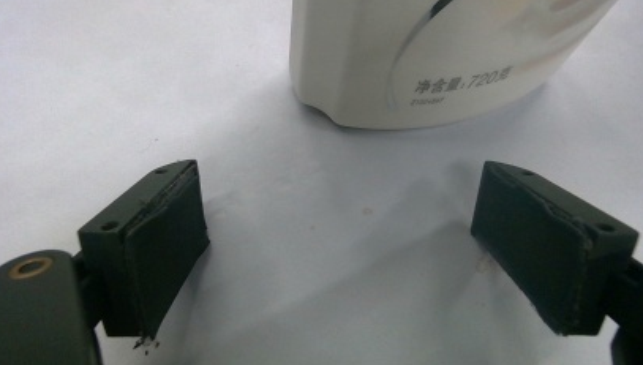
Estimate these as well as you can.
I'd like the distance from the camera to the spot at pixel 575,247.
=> In camera coordinates, the spot at pixel 575,247 has a depth of 65 millimetres.
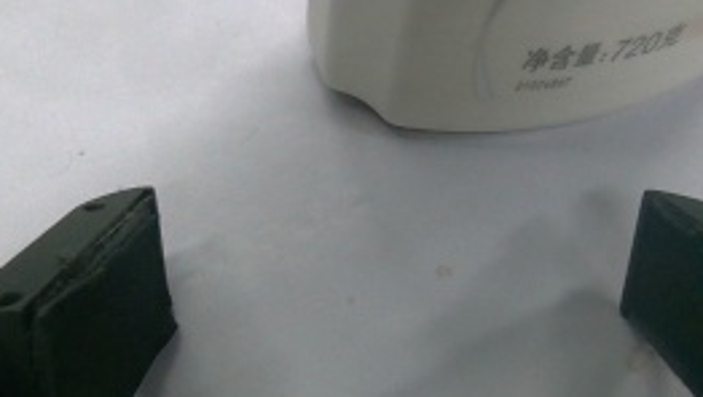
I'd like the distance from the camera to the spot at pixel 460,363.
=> In camera coordinates, the spot at pixel 460,363 has a depth of 100 millimetres.
